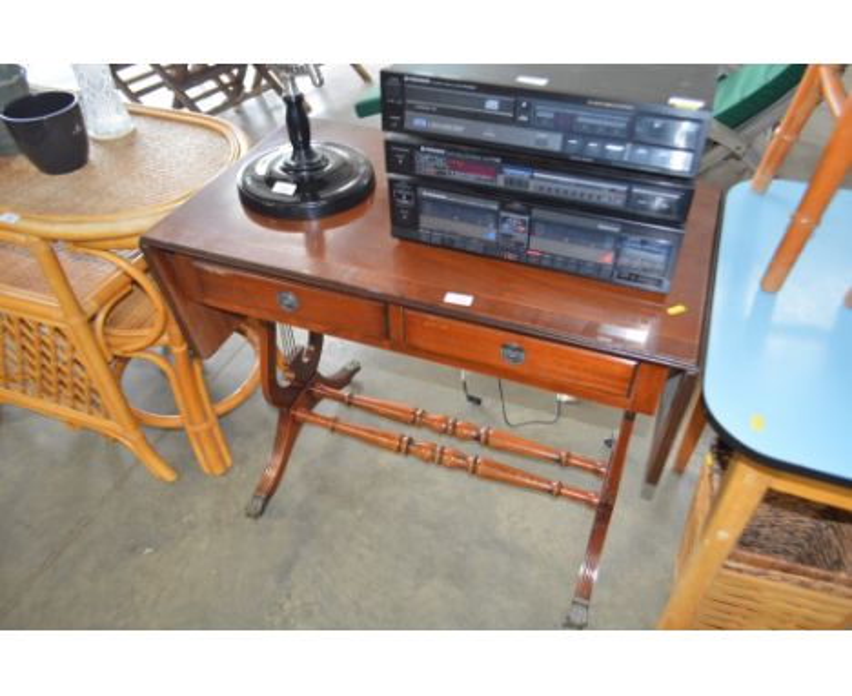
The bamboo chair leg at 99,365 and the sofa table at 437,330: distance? ~0.75 metres
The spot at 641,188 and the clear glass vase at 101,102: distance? ~1.11 metres
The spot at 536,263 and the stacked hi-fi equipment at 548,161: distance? ~0.16 metres
